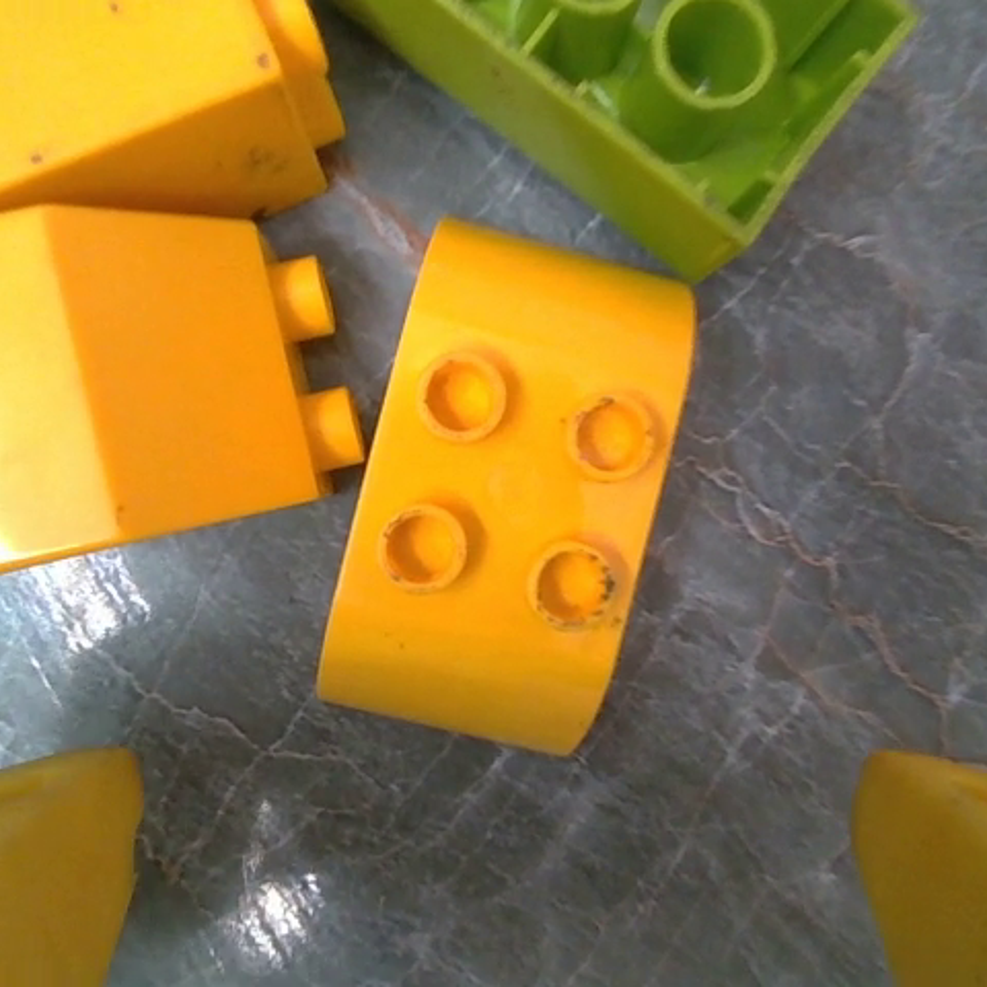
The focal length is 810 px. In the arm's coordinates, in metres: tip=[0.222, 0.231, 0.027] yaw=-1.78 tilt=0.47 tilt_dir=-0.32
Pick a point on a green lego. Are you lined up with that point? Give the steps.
Green lego: pixel (679, 112)
Where the gripper would land: (494, 753)
Error right in the picture ≈ 0.019 m
Error up in the picture ≈ 0.077 m
Picture right, in the arm's axes = (cos(yaw), sin(yaw)) = (cos(-1.78), sin(-1.78)) = (-0.208, -0.978)
Picture up, in the arm's axes = (-sin(yaw), cos(yaw)) = (0.978, -0.208)
Move = error right * picture right + error up * picture up = 0.019 * (-0.208, -0.978) + 0.077 * (0.978, -0.208) = (0.071, -0.035) m
Target = tip + move = (0.222, 0.231) + (0.071, -0.035) = (0.293, 0.196) m
Length of the move = sqrt(0.071^2 + (-0.035)^2) = 0.079 m
Lined up (within 0.02 m)? 0.079 >= 0.02, so no
